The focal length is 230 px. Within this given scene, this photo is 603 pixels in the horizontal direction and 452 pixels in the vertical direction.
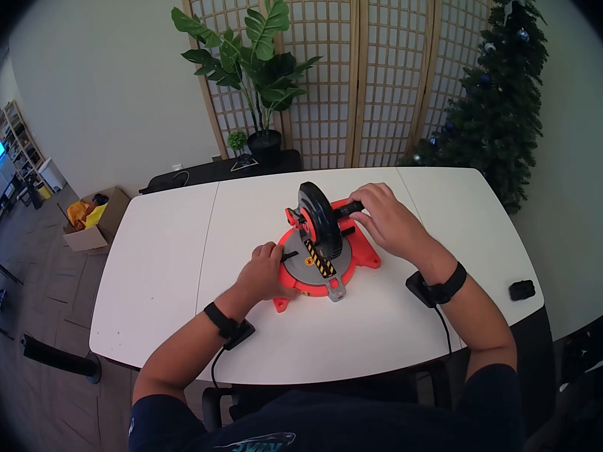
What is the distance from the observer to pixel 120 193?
133.9 centimetres

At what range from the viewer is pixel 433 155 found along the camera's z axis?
3.424 feet

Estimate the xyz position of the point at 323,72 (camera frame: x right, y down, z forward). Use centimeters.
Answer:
(10.8, -77.1, 97.3)

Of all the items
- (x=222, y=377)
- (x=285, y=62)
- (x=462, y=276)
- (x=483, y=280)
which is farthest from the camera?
(x=285, y=62)

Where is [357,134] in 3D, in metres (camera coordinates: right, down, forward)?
(0.326, -0.543, 1.261)

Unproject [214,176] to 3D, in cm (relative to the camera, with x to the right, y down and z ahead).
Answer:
(-48.1, -27.6, 119.5)

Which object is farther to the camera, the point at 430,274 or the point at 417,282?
the point at 417,282

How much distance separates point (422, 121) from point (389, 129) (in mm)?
235

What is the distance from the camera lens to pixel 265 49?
72.1 centimetres

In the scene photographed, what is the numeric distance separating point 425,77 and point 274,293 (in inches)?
52.89

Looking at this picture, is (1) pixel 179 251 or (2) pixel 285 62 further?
(2) pixel 285 62

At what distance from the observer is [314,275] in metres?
0.47

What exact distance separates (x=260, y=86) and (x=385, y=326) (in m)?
0.98

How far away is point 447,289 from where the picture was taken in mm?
285

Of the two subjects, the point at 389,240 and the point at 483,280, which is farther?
the point at 483,280

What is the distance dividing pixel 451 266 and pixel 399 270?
222mm

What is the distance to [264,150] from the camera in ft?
3.87

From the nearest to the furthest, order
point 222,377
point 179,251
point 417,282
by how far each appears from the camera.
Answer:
1. point 417,282
2. point 222,377
3. point 179,251

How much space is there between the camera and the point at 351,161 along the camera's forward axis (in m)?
1.40

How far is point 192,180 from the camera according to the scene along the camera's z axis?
1.23 meters

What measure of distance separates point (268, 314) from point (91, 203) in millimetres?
2032

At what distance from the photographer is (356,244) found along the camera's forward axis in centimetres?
50.8

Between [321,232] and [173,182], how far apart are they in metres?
1.21
